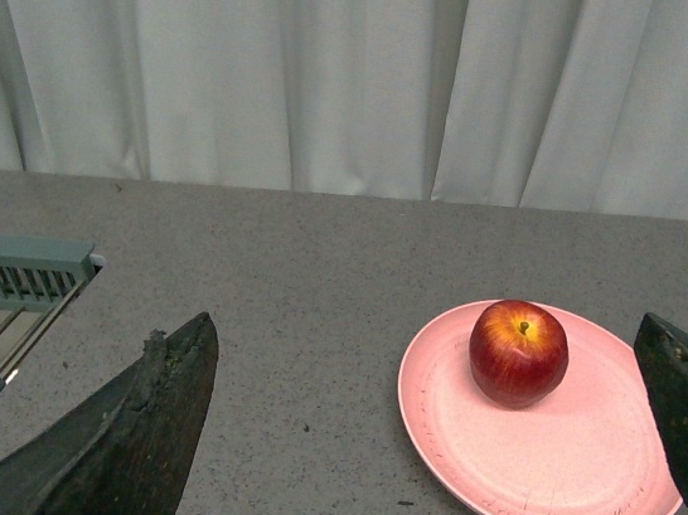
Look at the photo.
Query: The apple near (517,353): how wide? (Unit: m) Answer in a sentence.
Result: Side to side, the width of the apple near (517,353) is about 0.077 meters.
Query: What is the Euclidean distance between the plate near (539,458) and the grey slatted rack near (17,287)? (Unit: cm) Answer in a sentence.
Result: In the real scene, the plate near (539,458) and the grey slatted rack near (17,287) are separated by 58.4 centimeters, point to point.
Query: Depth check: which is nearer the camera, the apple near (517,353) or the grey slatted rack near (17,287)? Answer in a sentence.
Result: Of the apple near (517,353) and the grey slatted rack near (17,287), the one in front from the camera's view is the apple.
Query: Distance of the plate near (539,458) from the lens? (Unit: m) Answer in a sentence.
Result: The plate near (539,458) lies at roughly 0.378 meters from the camera.
